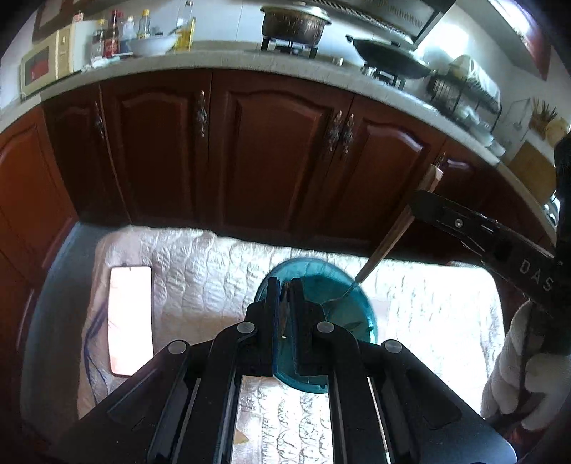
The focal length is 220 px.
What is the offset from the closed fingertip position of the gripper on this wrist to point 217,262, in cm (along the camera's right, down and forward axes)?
(-8.7, 0.5, 15.7)

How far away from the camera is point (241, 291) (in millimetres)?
288

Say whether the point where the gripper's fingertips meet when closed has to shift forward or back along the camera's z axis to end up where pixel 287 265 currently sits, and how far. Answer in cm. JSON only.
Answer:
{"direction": "forward", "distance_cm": 5.8}

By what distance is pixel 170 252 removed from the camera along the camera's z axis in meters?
0.28

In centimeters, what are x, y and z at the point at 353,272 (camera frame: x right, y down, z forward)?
(10.7, 5.9, 31.7)

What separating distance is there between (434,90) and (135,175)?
1.57 metres

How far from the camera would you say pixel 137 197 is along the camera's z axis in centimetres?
76.6

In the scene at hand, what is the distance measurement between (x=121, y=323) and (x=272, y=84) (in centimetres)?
62.7

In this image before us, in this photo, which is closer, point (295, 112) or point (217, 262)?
point (217, 262)

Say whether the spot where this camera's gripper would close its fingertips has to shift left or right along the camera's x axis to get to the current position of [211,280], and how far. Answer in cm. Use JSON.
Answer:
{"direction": "left", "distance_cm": 9.5}

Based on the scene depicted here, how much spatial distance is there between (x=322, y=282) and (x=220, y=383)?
0.560 feet

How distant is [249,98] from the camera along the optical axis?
20.84 inches

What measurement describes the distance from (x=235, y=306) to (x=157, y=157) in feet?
2.08

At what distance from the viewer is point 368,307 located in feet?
0.66

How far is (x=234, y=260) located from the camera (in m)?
0.29

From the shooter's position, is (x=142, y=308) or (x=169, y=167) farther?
(x=169, y=167)

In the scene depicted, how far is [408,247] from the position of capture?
40.58 inches

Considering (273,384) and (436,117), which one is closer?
(273,384)

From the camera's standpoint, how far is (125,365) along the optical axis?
0.19 m

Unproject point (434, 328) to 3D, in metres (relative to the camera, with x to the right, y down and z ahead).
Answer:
(0.286, 0.178, 0.313)

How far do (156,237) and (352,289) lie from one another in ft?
0.89

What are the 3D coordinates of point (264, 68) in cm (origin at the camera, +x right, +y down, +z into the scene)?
(-4.7, -42.5, 45.0)

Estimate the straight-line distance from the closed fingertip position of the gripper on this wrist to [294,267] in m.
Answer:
0.07

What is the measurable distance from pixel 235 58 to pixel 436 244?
4.065ft

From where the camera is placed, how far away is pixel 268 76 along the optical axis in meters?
0.48

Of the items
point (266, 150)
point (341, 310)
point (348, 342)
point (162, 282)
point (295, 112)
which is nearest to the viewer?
point (348, 342)

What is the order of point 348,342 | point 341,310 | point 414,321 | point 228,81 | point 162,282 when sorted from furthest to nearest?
point 228,81 > point 414,321 > point 162,282 > point 341,310 > point 348,342
